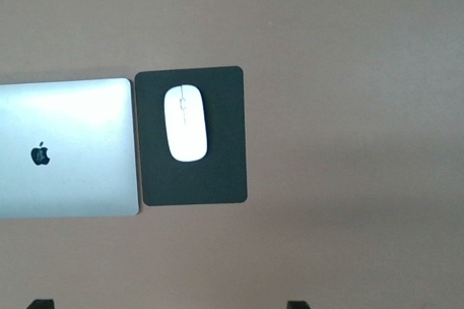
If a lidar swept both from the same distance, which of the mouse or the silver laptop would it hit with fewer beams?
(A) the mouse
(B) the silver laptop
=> A
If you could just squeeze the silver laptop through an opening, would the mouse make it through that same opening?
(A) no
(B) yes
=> B
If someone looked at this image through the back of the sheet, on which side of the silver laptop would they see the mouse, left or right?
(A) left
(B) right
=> A
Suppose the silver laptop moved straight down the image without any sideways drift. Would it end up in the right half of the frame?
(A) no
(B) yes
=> A
